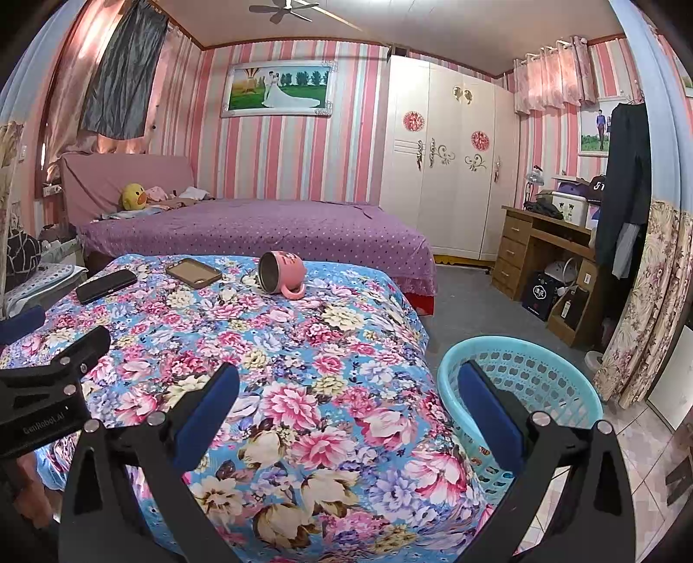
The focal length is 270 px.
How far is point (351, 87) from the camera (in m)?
2.495
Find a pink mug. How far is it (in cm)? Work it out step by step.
Pixel: (280, 270)
Edge pixels: (281, 292), (283, 251)
Apparent size = sqrt((283 - 281)^2 + (292 - 251)^2) = 41 px
Actual size: about 7.3 cm
Depth = focal length * actual size / apparent size = 270 * 7.3 / 41 = 48.1 cm
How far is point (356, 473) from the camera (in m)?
0.179
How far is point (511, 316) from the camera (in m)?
1.630
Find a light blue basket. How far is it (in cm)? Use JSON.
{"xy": [547, 383], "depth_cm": 32.2}
